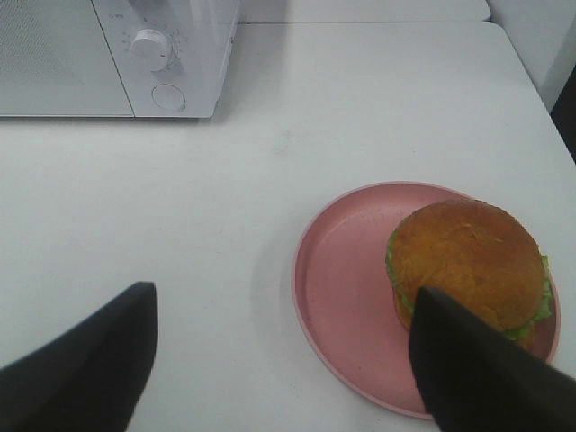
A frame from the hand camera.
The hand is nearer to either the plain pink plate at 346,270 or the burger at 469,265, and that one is the burger.
